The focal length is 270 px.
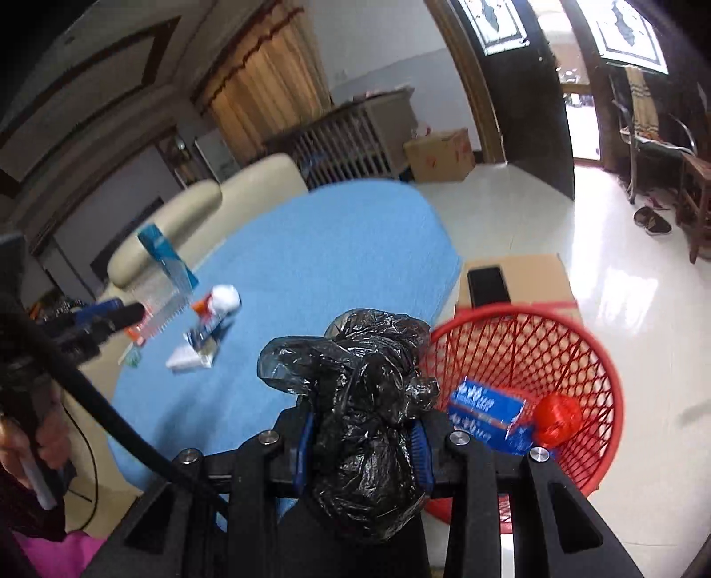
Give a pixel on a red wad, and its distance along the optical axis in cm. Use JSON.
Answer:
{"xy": [558, 418], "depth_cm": 19.9}

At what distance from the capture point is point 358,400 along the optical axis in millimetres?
94

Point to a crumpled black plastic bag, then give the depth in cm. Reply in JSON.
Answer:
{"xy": [369, 400], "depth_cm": 9.5}

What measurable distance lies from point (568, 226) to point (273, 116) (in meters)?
3.446

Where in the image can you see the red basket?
[596, 355]

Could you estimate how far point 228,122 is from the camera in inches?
122.43

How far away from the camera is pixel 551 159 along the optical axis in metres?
1.241

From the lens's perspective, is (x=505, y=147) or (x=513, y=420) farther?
(x=505, y=147)

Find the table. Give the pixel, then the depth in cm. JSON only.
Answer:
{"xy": [311, 249], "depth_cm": 46.9}

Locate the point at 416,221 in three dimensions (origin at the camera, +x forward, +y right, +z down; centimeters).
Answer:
(39.7, 8.6, -14.0)

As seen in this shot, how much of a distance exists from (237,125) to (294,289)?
167.75 inches

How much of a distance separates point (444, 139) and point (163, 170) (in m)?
4.279

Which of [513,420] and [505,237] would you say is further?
[505,237]

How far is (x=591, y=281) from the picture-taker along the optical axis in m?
0.826

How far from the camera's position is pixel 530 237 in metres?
1.158

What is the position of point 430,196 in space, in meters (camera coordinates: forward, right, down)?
(1.858, 0.526, -0.866)

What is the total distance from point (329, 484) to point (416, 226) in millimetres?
367

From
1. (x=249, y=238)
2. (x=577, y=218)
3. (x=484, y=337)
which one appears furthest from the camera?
(x=577, y=218)

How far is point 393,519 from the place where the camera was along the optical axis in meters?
0.080

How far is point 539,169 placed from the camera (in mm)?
1449

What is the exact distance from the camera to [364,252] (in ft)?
1.263
